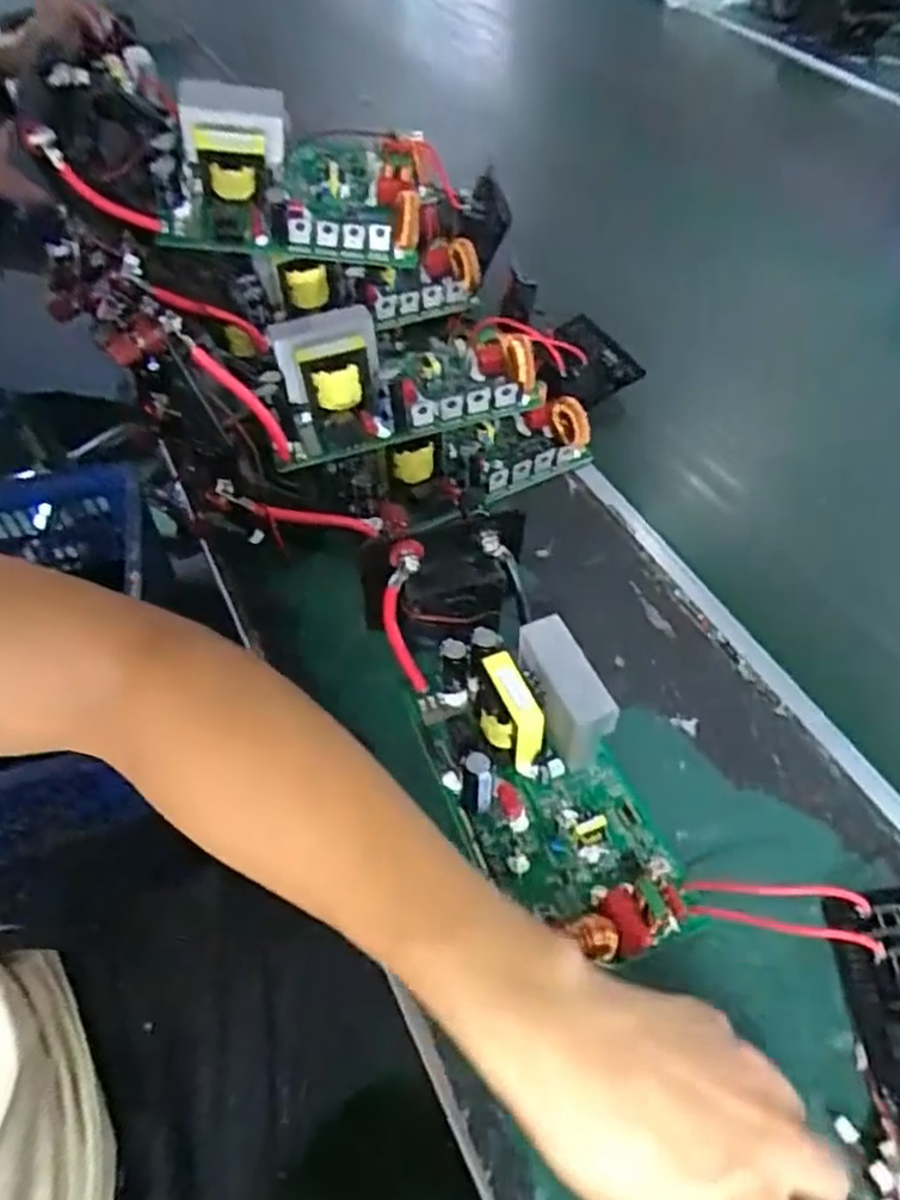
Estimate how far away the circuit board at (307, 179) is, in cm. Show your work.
Edges: (160, 233), (416, 260)
True size ~ 19.5 cm
Size in the image = sqrt((416 - 160)**2 + (260 - 233)**2) = 257 px
Focal length ~ 780 px
Depth = focal length * true size / size in the image = 780 * 19.5 / 257 = 59.2 cm
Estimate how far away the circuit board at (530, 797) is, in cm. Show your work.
Edges: (455, 639), (617, 963)
True size ~ 18.9 cm
Size in the image = sqrt((617 - 455)**2 + (963 - 639)**2) = 362 px
Depth = focal length * true size / size in the image = 780 * 18.9 / 362 = 40.7 cm
